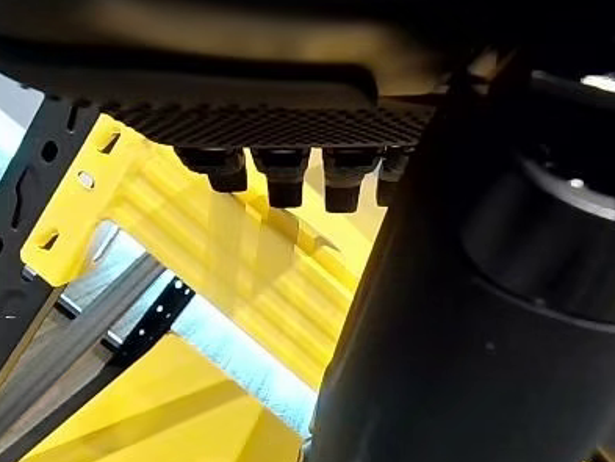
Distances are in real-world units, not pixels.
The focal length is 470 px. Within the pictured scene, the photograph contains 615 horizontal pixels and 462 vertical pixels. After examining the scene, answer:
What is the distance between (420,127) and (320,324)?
157 mm

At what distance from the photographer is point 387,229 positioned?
7.2cm

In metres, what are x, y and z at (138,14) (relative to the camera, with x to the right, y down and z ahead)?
(-0.019, -0.024, 0.054)

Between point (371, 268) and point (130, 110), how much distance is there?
4.4cm

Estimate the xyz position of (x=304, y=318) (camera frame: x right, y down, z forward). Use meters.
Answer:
(-0.001, 0.042, 0.220)

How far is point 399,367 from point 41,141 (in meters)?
0.231

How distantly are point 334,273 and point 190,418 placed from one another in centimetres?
46.0

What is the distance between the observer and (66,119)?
231mm

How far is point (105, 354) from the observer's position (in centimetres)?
78.9

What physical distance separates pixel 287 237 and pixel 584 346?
165 mm

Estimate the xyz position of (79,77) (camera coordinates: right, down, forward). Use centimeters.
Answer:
(-3.0, -2.0, 6.3)

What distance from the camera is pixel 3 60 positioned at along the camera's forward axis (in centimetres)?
6.2

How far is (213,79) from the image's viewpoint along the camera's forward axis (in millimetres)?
62

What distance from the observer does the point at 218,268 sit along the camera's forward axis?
0.734 ft

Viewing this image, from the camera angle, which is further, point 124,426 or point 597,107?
point 124,426

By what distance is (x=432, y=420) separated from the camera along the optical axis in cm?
6.7

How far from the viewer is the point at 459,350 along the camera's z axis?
2.48 inches

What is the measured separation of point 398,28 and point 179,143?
0.049 m

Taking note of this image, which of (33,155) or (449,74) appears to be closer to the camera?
(449,74)

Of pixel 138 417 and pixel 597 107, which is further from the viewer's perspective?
pixel 138 417

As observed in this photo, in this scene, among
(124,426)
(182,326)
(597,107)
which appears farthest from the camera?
(182,326)

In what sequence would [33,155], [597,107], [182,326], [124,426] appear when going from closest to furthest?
[597,107], [33,155], [124,426], [182,326]

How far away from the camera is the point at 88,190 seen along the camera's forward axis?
234mm
